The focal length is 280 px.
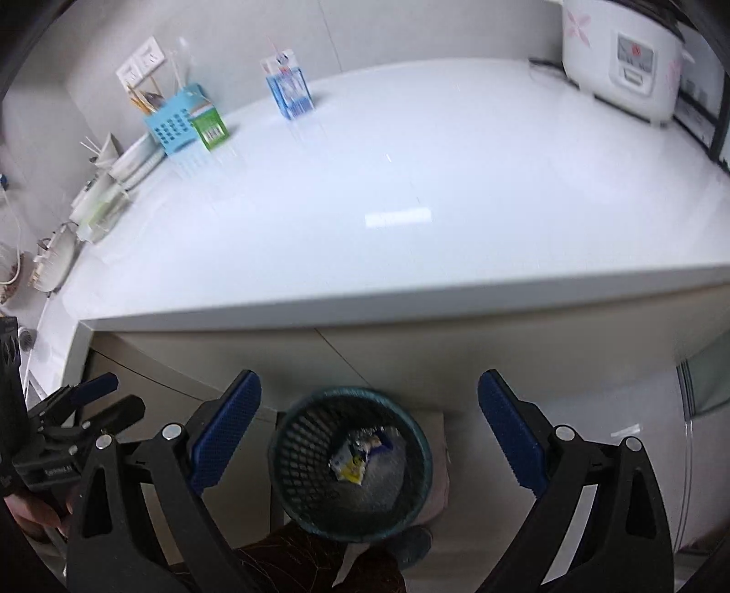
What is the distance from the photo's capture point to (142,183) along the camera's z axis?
0.472 metres

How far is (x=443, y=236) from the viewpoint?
0.171 meters

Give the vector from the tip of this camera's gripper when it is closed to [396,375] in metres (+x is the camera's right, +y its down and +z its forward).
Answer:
(0.033, 0.072, 0.249)

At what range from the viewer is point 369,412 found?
0.538 m

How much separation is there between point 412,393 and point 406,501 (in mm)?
204

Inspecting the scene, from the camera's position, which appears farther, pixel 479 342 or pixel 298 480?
pixel 298 480

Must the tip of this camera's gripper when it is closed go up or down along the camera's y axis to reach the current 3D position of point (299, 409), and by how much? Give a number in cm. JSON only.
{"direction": "down", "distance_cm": 16.0}

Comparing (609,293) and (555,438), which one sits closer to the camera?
(555,438)

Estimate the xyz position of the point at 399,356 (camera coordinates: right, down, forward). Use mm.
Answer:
(31, 66, 308)

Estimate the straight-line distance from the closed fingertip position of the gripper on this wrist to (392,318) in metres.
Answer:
0.061

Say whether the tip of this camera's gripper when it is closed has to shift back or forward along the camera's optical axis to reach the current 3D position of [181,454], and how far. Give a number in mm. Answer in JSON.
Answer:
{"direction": "back", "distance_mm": 71}

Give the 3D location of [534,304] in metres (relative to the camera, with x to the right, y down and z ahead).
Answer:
(0.106, 0.005, 0.161)

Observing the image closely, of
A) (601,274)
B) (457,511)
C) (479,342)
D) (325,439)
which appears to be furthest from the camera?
(457,511)

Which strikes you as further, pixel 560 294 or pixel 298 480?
pixel 298 480

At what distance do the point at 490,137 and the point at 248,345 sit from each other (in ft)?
1.158

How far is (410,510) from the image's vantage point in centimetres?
34.6

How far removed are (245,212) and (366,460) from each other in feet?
1.897

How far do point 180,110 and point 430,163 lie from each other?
610mm

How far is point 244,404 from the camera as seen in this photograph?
0.095 metres

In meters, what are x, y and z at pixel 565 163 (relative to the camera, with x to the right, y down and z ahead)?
(0.173, -0.120, 0.186)

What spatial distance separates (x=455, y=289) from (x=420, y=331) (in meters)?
0.100

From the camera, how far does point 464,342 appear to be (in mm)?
266

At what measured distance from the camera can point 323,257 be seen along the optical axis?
0.184m

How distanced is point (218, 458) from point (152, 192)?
0.559 m

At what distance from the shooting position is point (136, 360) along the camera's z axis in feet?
1.303

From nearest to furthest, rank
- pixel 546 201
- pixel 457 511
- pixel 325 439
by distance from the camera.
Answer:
1. pixel 546 201
2. pixel 325 439
3. pixel 457 511

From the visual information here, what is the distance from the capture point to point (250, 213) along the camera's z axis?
0.236 meters
